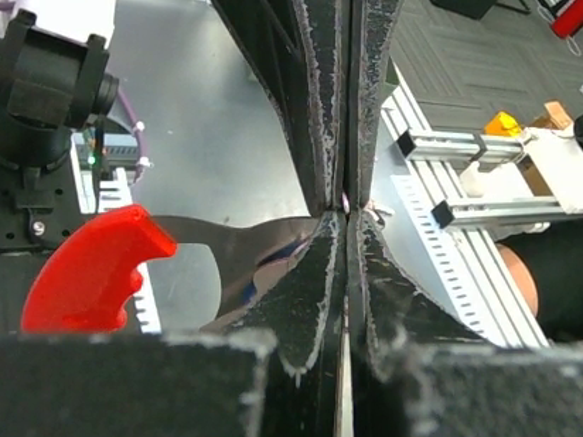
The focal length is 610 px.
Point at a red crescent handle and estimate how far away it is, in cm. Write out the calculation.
Location: (88, 279)
Edges: (56, 251), (127, 300)
Span in pixels = √((127 − 56)² + (300 − 251)²) = 86 px
Actual span ≈ 2.4 cm
Depth = focal length × actual span / span in pixels = 610 × 2.4 / 86 = 17.0 cm
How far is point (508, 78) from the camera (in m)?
3.09
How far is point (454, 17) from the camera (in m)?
3.22
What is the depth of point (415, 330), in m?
0.08
